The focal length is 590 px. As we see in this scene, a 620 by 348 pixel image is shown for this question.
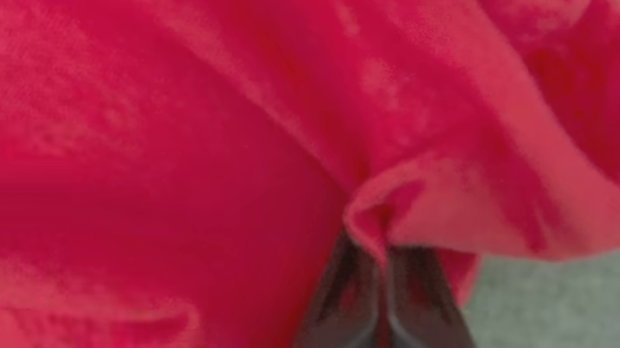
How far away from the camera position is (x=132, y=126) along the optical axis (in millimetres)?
101

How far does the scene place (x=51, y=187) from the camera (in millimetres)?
103

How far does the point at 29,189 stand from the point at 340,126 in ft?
0.178

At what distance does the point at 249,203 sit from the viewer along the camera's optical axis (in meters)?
0.101

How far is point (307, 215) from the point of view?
0.100m

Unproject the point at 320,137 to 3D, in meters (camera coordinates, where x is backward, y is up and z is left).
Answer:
(-0.098, 0.006, -0.002)

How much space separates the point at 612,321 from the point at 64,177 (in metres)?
0.103

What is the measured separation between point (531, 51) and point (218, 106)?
5.3cm

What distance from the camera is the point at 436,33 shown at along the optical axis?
86mm

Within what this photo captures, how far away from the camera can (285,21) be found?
0.094 meters

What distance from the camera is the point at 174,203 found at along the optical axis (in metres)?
0.102

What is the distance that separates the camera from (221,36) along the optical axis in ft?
0.315

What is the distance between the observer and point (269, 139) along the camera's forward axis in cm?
10.0

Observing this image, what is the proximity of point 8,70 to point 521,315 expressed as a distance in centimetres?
9.7

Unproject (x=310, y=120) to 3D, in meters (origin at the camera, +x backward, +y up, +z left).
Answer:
(-0.097, 0.009, 0.000)

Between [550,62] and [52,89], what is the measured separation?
82 millimetres

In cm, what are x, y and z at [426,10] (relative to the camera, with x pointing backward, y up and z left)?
(-8.6, 2.4, -1.7)
